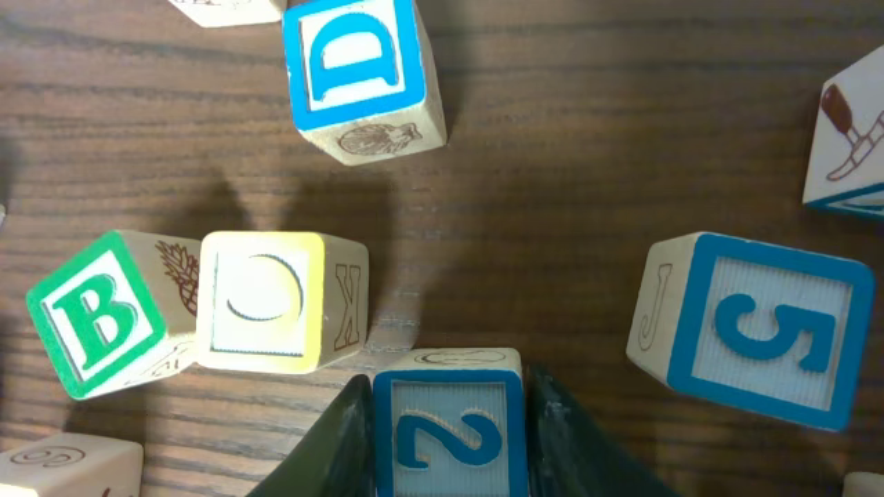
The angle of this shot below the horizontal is 80 deg.
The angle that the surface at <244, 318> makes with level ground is 6 deg.
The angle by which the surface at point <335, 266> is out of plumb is 3 deg.
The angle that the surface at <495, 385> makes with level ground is 2 deg.
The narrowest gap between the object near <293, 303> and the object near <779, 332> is 6.3cm.
